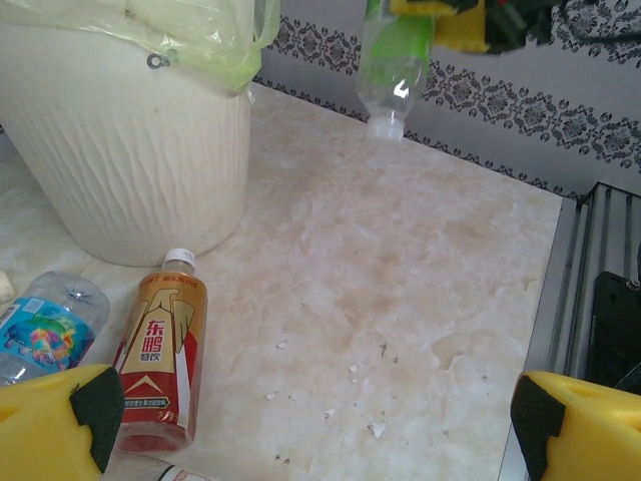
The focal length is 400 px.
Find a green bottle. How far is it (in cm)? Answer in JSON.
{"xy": [397, 40], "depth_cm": 31.9}
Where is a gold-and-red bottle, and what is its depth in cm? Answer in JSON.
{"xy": [158, 356], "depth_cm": 29.9}
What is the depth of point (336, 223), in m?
0.509
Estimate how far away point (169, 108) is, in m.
0.306
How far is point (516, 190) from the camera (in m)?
0.590
